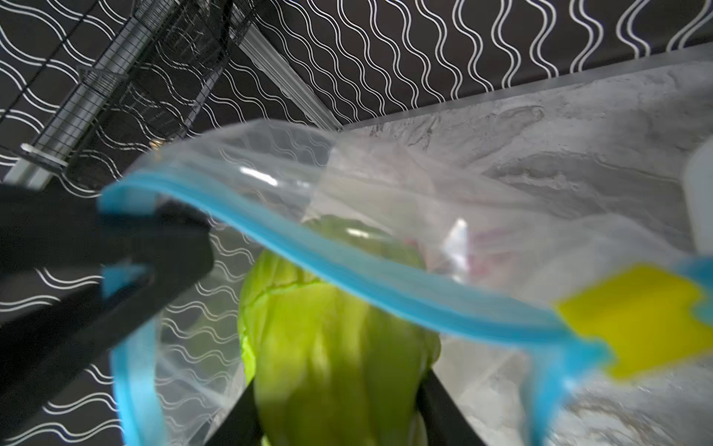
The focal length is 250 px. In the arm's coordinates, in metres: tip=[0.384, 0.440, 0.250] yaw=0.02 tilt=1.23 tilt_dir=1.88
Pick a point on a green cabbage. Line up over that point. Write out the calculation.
Green cabbage: pixel (328, 339)
Spot straight below the gripper: (341, 358)
Gap right in the image ≈ 0.020 m (as if seen from straight overhead; perspective puts the point's pixel left of the landing spot)
Gap up in the image ≈ -0.001 m
Image right, in the arm's axes = (cos(yaw), sin(yaw)) = (cos(0.02), sin(0.02)) = (1.000, 0.020)
Image up, in the arm's axes = (-sin(yaw), cos(yaw)) = (-0.020, 1.000)
Move = gap right * image right + gap up * image up = 0.020 * (1.000, 0.020) + (-0.001) * (-0.020, 1.000) = (0.020, -0.001) m
Target = tip + move = (0.384, 0.440) + (0.020, -0.001) = (0.404, 0.439) m
Distance to move = sqrt(0.020^2 + (-0.001)^2) = 0.02002 m
Lined up before moving (within 0.02 m)? 0.02002 >= 0.02, so no
